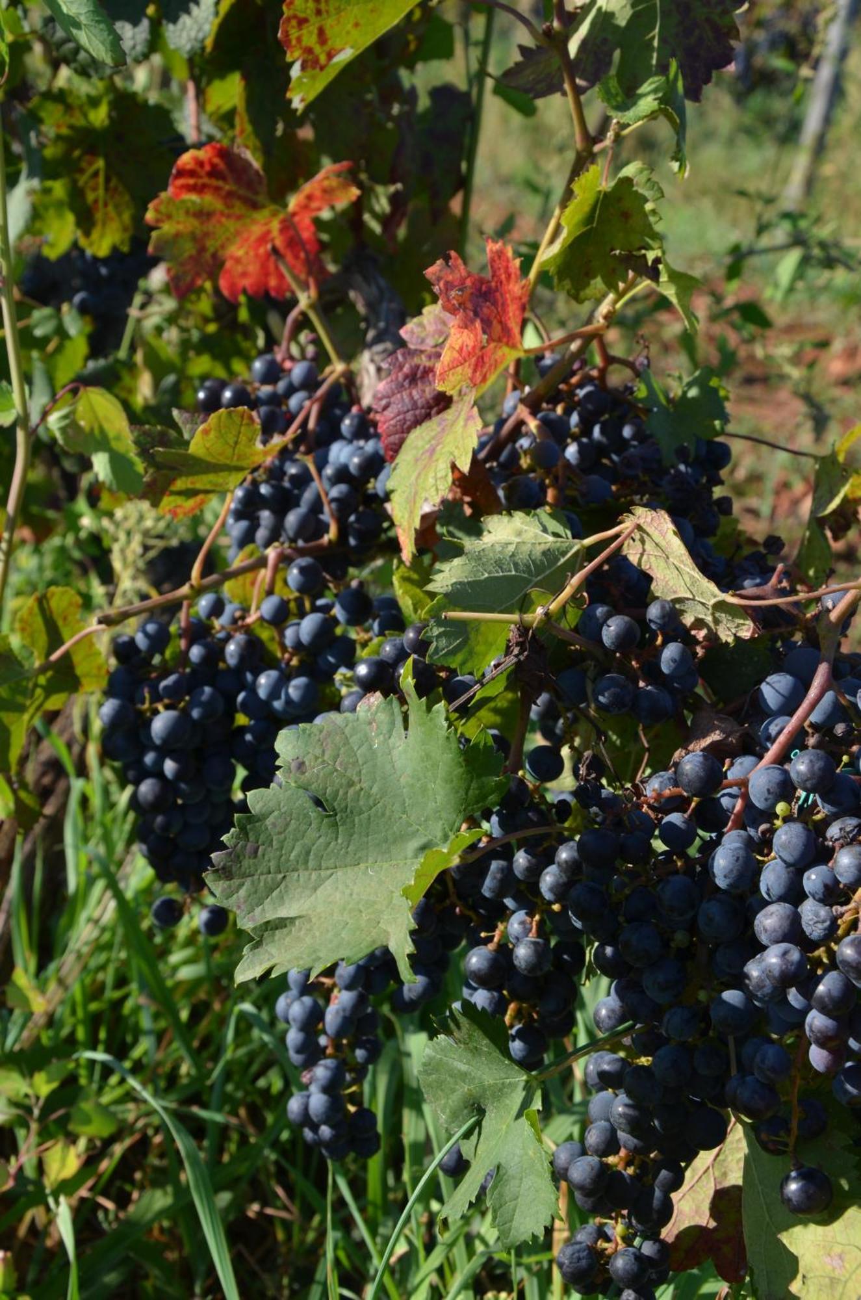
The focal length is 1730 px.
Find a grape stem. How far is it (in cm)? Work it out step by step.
Position in the image: (310, 305)
Edge pixels: (273, 246), (342, 368)
Size in the image = √((342 − 273)² + (368 − 246)²) = 140 px
Physical size ≈ 6.9 cm
Depth = focal length × physical size / size in the image = 1730 × 6.9 / 140 = 85.3 cm
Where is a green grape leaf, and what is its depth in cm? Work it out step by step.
Position in the image: (350, 834)
Edge pixels: (238, 977), (449, 728)
Size in the image = √((449 − 238)² + (977 − 728)²) = 326 px
Physical size ≈ 12.3 cm
Depth = focal length × physical size / size in the image = 1730 × 12.3 / 326 = 65.3 cm
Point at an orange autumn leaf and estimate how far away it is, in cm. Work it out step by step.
Position in the image: (240, 222)
Edge pixels: (151, 225), (357, 194)
Size in the image = √((357 − 151)² + (225 − 194)²) = 208 px
Physical size ≈ 10.2 cm
Depth = focal length × physical size / size in the image = 1730 × 10.2 / 208 = 84.8 cm
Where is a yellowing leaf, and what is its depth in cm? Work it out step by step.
Position in the image: (431, 465)
Edge pixels: (401, 550), (470, 392)
Size in the image = √((470 − 401)² + (550 − 392)²) = 172 px
Physical size ≈ 7.0 cm
Depth = focal length × physical size / size in the image = 1730 × 7.0 / 172 = 70.4 cm
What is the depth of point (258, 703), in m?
0.76
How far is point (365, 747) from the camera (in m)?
0.66
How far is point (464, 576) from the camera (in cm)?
65.9
